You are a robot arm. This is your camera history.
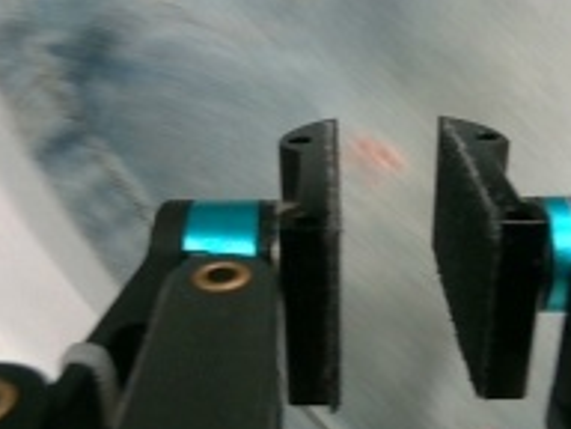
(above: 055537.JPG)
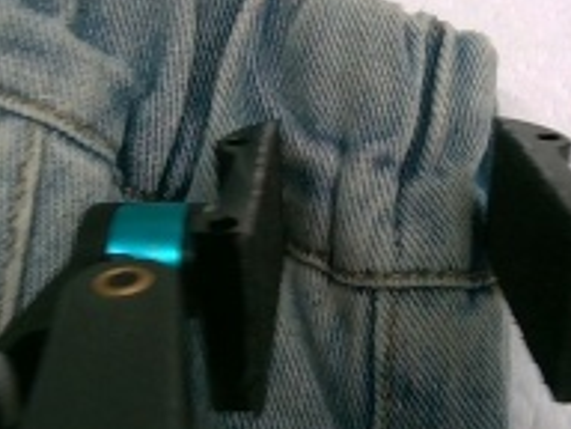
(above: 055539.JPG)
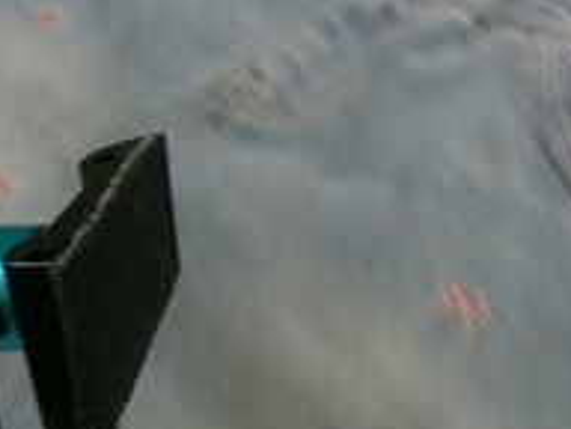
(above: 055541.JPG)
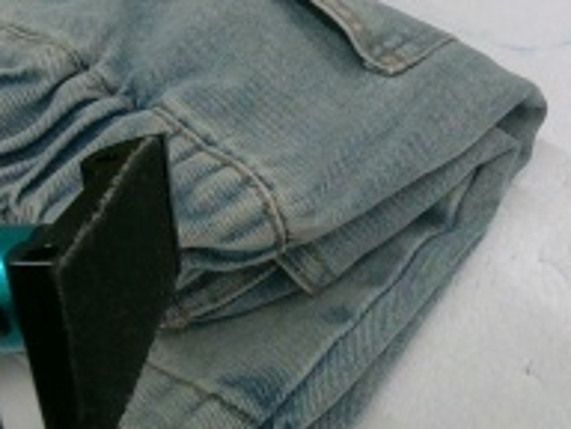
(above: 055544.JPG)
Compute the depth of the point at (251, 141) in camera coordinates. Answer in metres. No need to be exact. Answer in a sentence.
The camera sees the point at (251, 141) at a depth of 0.18 m.
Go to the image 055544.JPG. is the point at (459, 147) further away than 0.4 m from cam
no
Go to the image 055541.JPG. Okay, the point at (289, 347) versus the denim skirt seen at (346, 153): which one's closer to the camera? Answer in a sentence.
When the point at (289, 347) and the denim skirt seen at (346, 153) are compared by distance to the camera, the closer is the point at (289, 347).
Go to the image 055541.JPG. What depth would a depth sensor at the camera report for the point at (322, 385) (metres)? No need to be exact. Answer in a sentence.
The point at (322, 385) has a depth from the camera of 0.17 m.
